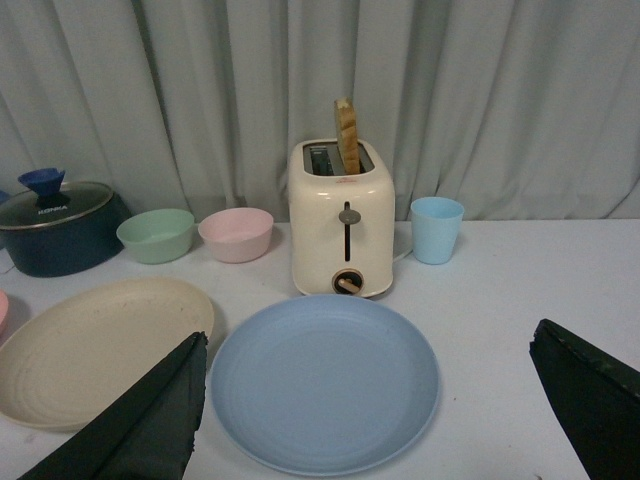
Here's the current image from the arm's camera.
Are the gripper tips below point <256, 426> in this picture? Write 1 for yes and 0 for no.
0
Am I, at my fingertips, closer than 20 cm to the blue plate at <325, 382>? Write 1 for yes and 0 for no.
0
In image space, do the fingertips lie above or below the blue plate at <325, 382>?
above
